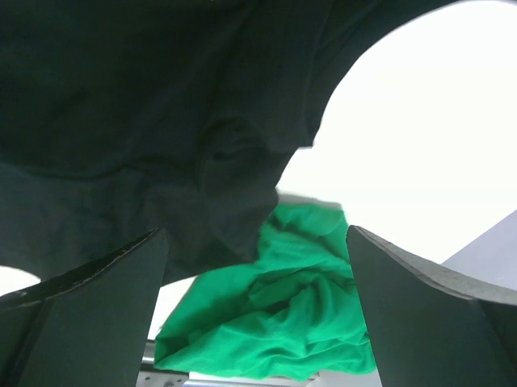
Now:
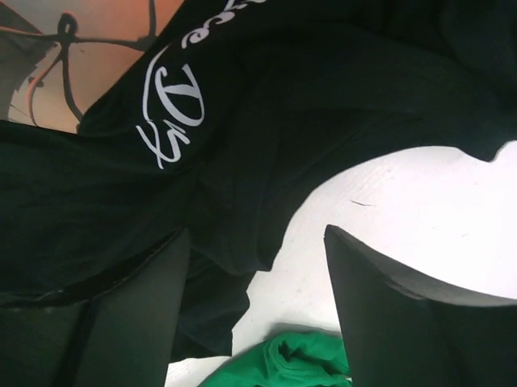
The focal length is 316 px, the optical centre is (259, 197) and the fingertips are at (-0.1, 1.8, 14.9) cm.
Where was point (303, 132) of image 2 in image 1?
out of view
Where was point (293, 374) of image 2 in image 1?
[287, 247]
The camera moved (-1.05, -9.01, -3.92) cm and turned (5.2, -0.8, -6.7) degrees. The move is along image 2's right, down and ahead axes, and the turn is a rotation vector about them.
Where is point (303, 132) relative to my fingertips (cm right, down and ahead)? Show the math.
Same point in image 1: out of view, so can't triangulate
Depth ≈ 16.3 cm
Right of the camera = (x - centre x) * depth / focal length = (303 - 259) * 16.3 / 316 = 2.3 cm
Down from the camera = (y - centre y) * depth / focal length = (132 - 197) * 16.3 / 316 = -3.4 cm
From the fingertips = (right, down, depth) - fingertips = (2.3, -3.4, 16.3) - (-0.1, 1.8, 14.9) = (2.4, -5.2, 1.4) cm
Between the fingers? no
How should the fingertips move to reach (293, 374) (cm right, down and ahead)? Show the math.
Same point in image 1: (287, 247)
Lens distortion: small
Without the rotation = (287, 247) rotated by (-5.2, 0.8, 6.7) degrees = (284, 280)
Shift in y = 280 - 374 = -94 px
Pixels from centre = 280 - 197 = 83 px
Depth = (focal length * move down - pixels from centre * move ahead) / shift = (316 * (-9.01) - 83 * (-3.92)) / (-94) = (-2847.16 - (-325.36)) / (-94) = -2521.8 / (-94) = 26.8 cm
Right of the camera ≈ 2.9 cm
Down from the camera ≈ 15.2 cm
From the fingertips = (right, down, depth) - fingertips = (2.9, 15.2, 26.8) - (-0.1, 1.8, 14.9) = (3.0, 13.4, 11.9) cm
Between the fingers? no
